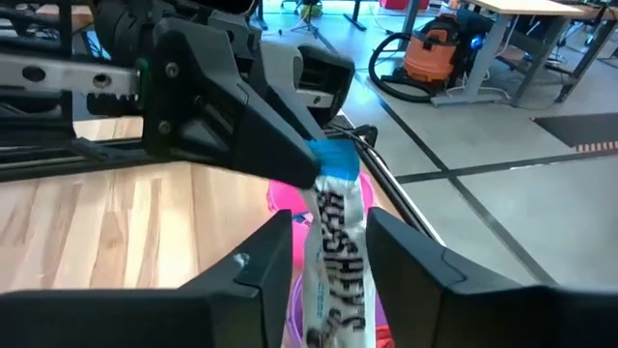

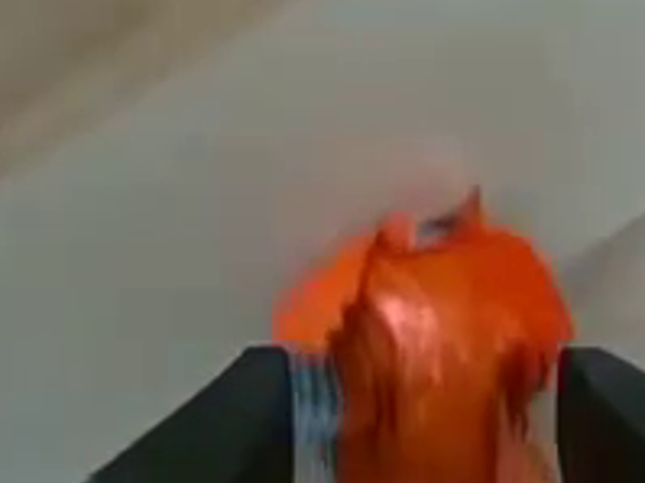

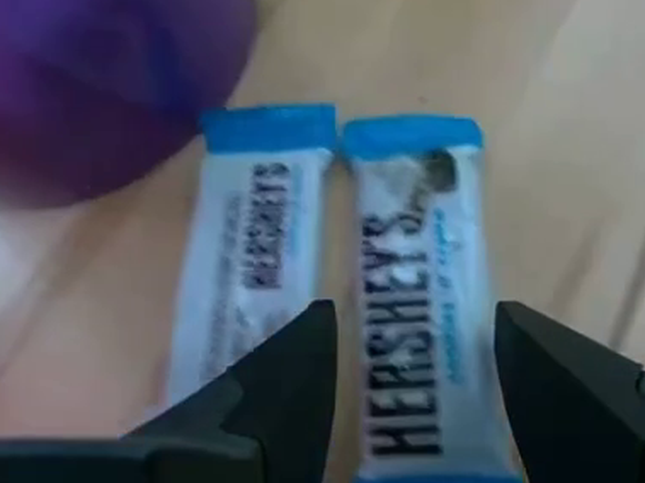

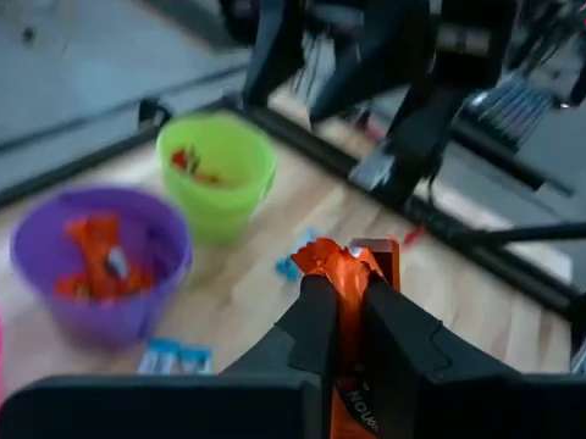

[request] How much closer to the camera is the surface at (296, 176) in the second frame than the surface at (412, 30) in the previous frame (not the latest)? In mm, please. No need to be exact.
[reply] 37 millimeters
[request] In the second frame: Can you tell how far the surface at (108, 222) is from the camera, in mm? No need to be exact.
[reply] 113 millimeters
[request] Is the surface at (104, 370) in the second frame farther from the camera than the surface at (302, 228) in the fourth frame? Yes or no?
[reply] no
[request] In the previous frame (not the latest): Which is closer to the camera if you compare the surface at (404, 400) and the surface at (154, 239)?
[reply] the surface at (404, 400)
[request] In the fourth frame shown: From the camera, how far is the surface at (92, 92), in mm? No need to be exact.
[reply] 2120 millimeters
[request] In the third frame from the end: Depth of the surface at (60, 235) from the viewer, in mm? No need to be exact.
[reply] 112 millimeters
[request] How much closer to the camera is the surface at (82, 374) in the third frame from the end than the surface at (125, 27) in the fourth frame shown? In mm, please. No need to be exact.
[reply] 2596 millimeters
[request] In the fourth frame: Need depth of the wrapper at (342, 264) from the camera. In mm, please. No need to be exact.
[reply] 97 millimeters
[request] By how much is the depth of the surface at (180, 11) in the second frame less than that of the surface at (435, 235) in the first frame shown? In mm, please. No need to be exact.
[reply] 415 millimeters
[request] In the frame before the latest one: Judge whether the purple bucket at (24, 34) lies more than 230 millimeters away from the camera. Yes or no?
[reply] no
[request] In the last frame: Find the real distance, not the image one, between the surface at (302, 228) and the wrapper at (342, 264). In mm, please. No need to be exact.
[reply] 512 millimeters
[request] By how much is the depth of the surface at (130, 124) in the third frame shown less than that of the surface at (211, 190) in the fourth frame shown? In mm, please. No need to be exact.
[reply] 318 millimeters
